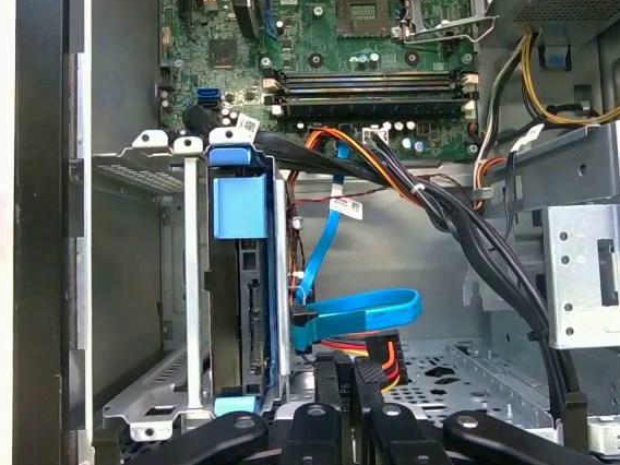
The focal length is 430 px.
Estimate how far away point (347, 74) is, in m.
0.328
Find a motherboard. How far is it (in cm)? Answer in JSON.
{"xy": [281, 36], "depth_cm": 33.5}
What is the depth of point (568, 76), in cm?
34.9
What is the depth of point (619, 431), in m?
0.175
